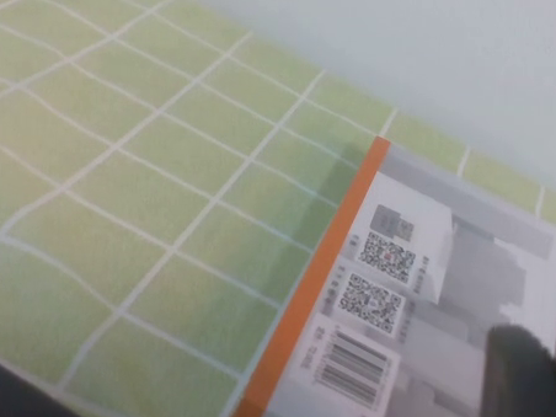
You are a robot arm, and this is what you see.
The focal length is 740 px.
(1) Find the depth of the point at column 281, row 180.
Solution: 14.1in
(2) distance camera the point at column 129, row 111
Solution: 14.1in
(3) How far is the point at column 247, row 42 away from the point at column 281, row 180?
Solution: 4.8in
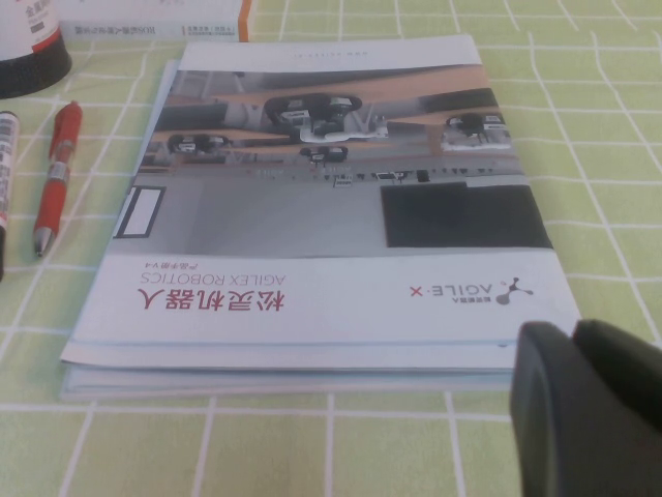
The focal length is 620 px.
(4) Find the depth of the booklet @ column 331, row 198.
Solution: 12.9in
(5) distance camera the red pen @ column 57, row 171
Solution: 13.9in
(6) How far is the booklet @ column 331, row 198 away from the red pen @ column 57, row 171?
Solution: 6.1in
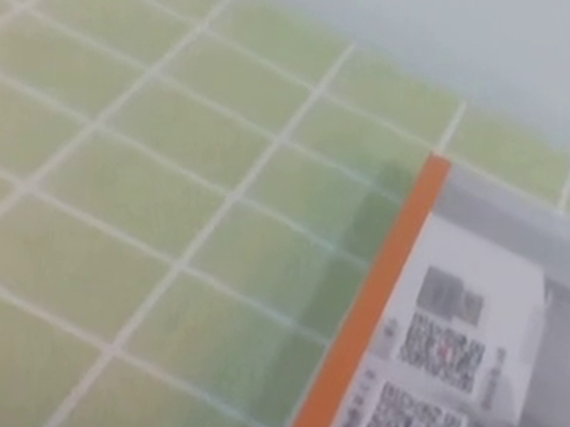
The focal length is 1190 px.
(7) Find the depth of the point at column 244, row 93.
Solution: 16.6in
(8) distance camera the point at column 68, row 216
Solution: 13.7in
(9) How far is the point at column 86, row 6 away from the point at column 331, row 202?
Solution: 4.5in
